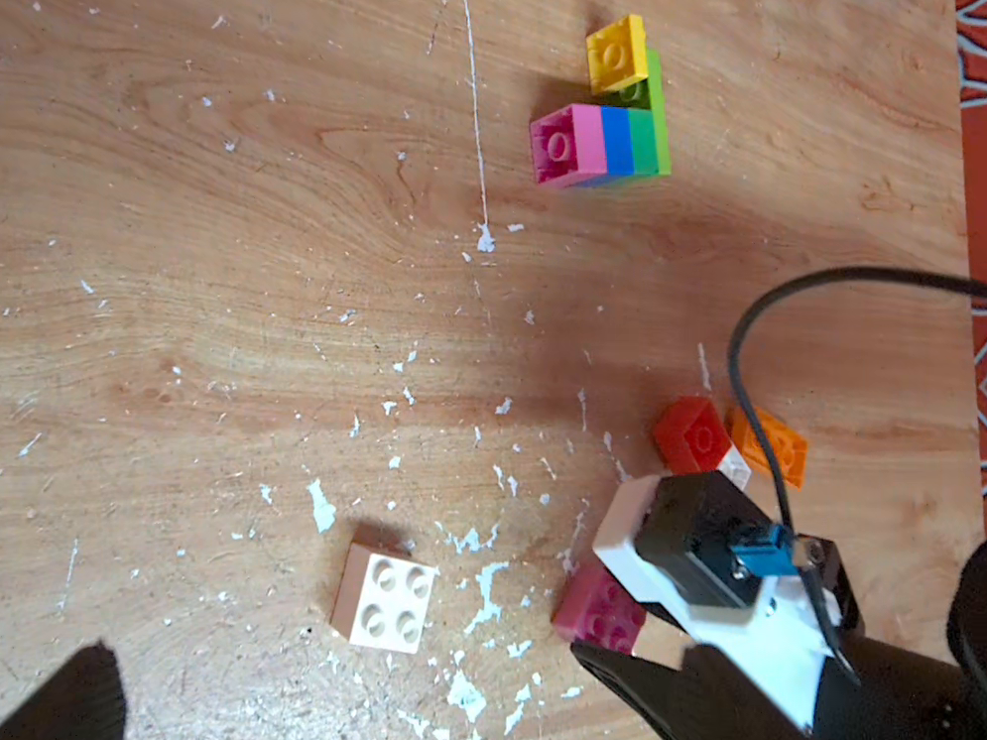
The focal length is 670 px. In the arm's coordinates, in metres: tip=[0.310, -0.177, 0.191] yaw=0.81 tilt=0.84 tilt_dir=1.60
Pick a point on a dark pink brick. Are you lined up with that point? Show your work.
Dark pink brick: at (602, 612)
Going straight down, the gripper lands at: (89, 491)
Gap right in the image ≈ 0.229 m
Gap up in the image ≈ -0.074 m
Image right, in the arm's axes = (cos(yaw), sin(yaw)) = (cos(0.81), sin(0.81)) = (0.689, 0.724)
Image up, in the arm's axes = (-sin(yaw), cos(yaw)) = (-0.724, 0.689)
Move = gap right × image right + gap up × image up = 0.229 × (0.689, 0.724) + (-0.074) × (-0.724, 0.689) = (0.211, 0.115) m
Target = tip + move = (0.310, -0.177) + (0.211, 0.115) = (0.521, -0.062) m
Length of the move = √(0.211² + 0.115²) = 0.240 m
Lined up (within 0.02 m)? 0.240 ≥ 0.02, so no
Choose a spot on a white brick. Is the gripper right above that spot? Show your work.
White brick: at (385, 599)
Going straight down, the gripper lands at: (89, 491)
Gap right in the image ≈ 0.117 m
Gap up in the image ≈ -0.053 m
Image right, in the arm's axes = (cos(yaw), sin(yaw)) = (cos(0.81), sin(0.81)) = (0.689, 0.724)
Image up, in the arm's axes = (-sin(yaw), cos(yaw)) = (-0.724, 0.689)
Move = gap right × image right + gap up × image up = 0.117 × (0.689, 0.724) + (-0.053) × (-0.724, 0.689) = (0.119, 0.048) m
Target = tip + move = (0.310, -0.177) + (0.119, 0.048) = (0.429, -0.129) m
Length of the move = √(0.119² + 0.048²) = 0.128 m
Lined up (within 0.02 m)? 0.128 ≥ 0.02, so no
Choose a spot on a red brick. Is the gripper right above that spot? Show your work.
Red brick: at (691, 435)
Going straight down, the gripper lands at: (89, 491)
Gap right in the image ≈ 0.318 m
Gap up in the image ≈ 0.001 m
Image right, in the arm's axes = (cos(yaw), sin(yaw)) = (cos(0.81), sin(0.81)) = (0.689, 0.724)
Image up, in the arm's axes = (-sin(yaw), cos(yaw)) = (-0.724, 0.689)
Move = gap right × image right + gap up × image up = 0.318 × (0.689, 0.724) + 0.001 × (-0.724, 0.689) = (0.218, 0.231) m
Target = tip + move = (0.310, -0.177) + (0.218, 0.231) = (0.528, 0.054) m
Length of the move = √(0.218² + 0.231²) = 0.318 m
Lined up (within 0.02 m)? 0.318 ≥ 0.02, so no
